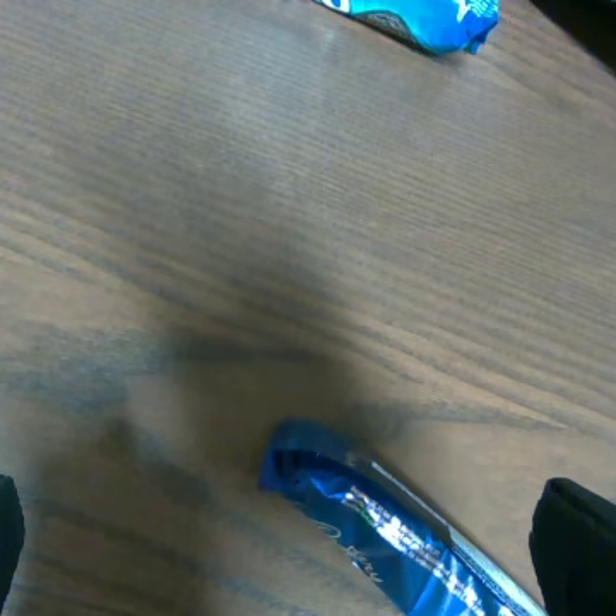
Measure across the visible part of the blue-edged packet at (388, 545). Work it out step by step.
Actual size ≈ 3.2 cm
Edges: (364, 573), (425, 504)
Size in pixels = sqrt((425 - 364)^2 + (573 - 504)^2) = 92 px
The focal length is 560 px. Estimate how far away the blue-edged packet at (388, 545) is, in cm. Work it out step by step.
Depth = focal length * actual size / size in pixels = 560 * 3.2 / 92 = 19.5 cm
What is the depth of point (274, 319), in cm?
21.7
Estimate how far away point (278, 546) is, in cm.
18.7
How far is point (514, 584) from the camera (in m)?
0.200
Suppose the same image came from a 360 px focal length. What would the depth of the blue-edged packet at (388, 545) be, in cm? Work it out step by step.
Depth = focal length * actual size / size in pixels = 360 * 3.2 / 92 = 12.5 cm
